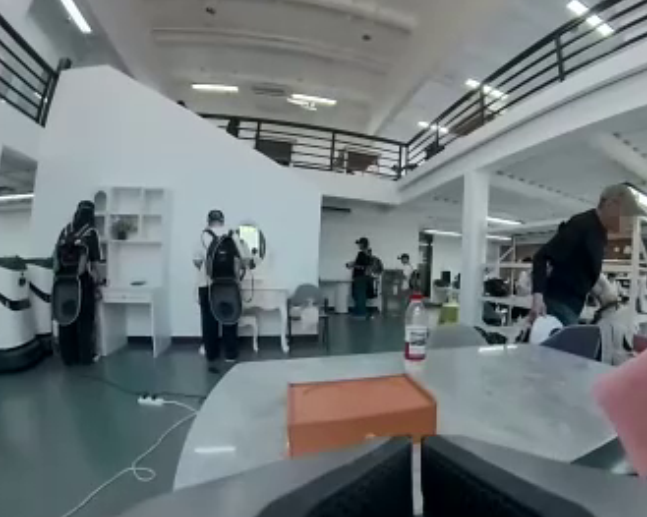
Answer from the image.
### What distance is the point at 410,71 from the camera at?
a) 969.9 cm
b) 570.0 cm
b

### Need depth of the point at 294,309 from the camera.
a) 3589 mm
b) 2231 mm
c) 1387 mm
a

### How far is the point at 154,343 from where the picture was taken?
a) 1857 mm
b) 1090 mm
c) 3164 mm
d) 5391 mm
c

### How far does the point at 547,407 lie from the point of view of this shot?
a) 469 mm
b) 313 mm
a

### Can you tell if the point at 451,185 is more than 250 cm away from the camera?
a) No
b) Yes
b

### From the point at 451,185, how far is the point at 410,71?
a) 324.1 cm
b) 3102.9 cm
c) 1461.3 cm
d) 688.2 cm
a

